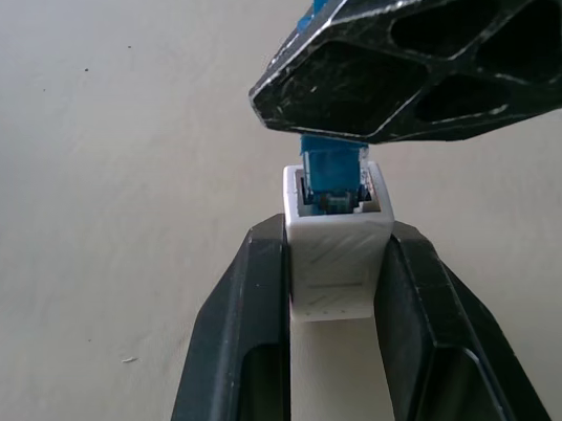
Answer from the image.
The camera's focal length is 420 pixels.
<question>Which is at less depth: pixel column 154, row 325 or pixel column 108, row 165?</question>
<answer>pixel column 154, row 325</answer>
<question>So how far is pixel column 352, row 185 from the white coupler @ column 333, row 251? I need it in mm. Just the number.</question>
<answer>14</answer>
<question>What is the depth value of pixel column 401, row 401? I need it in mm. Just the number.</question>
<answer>67</answer>
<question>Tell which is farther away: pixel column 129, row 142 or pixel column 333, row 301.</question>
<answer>pixel column 129, row 142</answer>
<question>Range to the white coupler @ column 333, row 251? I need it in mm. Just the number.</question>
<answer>82</answer>
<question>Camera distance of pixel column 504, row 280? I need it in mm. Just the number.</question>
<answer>98</answer>
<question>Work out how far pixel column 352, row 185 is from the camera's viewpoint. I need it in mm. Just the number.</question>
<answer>80</answer>
